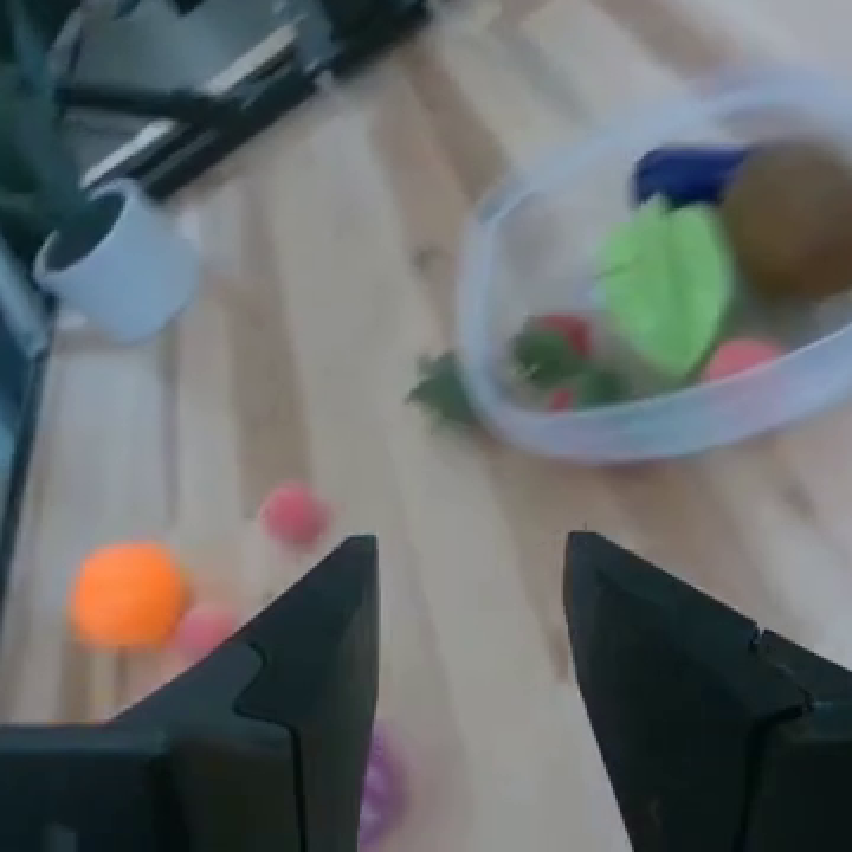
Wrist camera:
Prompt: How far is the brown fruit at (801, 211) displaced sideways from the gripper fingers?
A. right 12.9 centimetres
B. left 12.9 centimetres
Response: A. right 12.9 centimetres

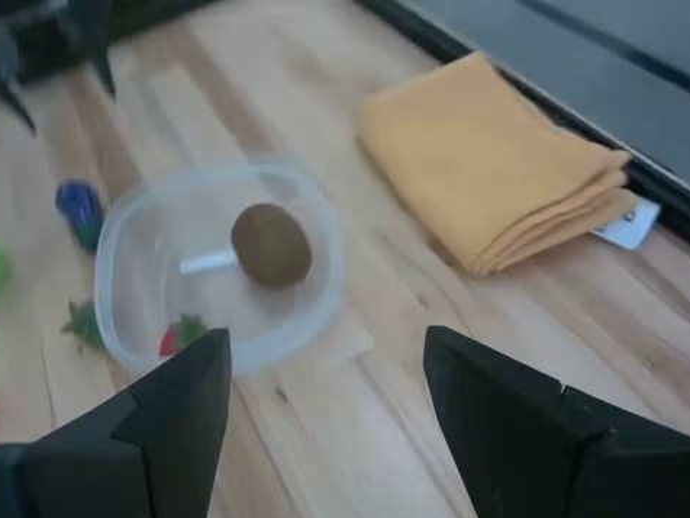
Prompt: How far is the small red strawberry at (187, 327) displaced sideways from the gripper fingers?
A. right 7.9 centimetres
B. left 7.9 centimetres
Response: B. left 7.9 centimetres

